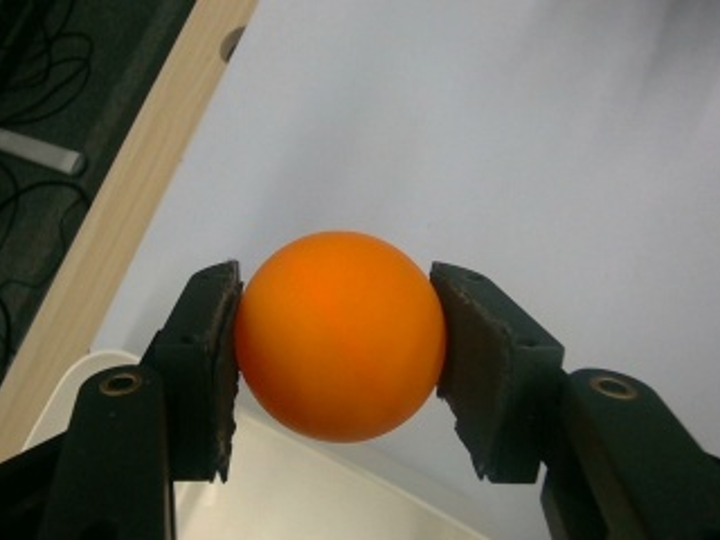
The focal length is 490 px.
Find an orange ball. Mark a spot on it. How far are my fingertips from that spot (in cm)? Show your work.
Where the fingertips would meet: at (337, 298), depth ≈ 11.2 cm
Orange ball: at (340, 320), depth ≈ 8.3 cm
Forward = object depth − fingertip depth = 8.3 − 11.2 = -2.9 cm
Right of the fingertips ≈ -0.2 cm
Down from the fingertips ≈ 0.2 cm
Distance = √(forward² + right² + down²) = √((-2.9)² + (-0.2)² + 0.2²) = 2.9 cm
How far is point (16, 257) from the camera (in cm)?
139.2
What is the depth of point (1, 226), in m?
1.448
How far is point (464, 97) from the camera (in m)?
0.400
